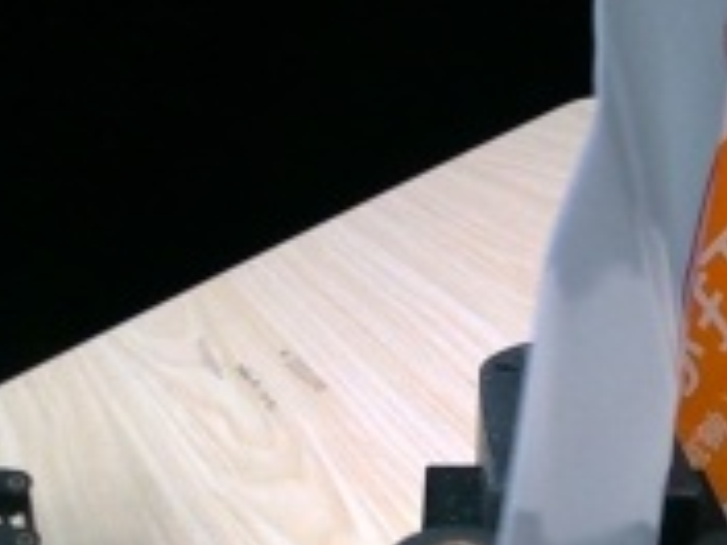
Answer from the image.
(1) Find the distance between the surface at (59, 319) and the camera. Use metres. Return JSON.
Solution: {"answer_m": 1.023}
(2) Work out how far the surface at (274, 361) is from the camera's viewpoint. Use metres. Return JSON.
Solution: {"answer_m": 0.493}
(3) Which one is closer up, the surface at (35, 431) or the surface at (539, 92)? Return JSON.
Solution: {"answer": "surface at (35, 431)"}
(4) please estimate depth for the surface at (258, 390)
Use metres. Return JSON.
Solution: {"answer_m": 0.475}
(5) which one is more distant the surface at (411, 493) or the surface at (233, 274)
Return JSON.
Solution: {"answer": "surface at (233, 274)"}
